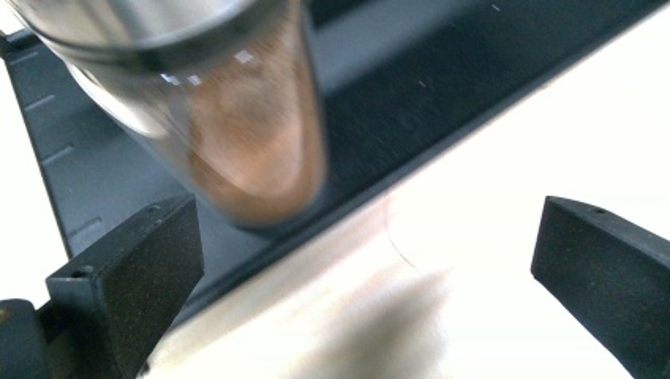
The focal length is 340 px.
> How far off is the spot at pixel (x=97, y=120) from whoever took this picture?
about 240 mm
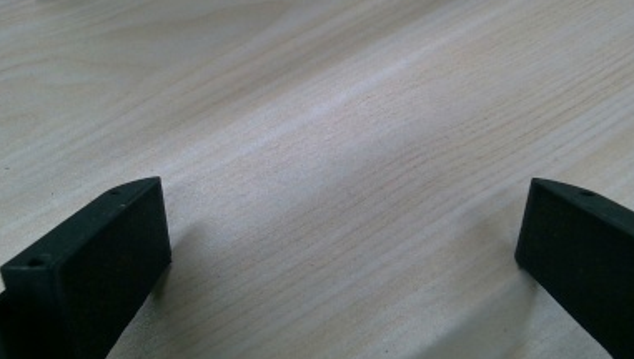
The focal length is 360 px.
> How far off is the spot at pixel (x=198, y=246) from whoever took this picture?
about 134 mm
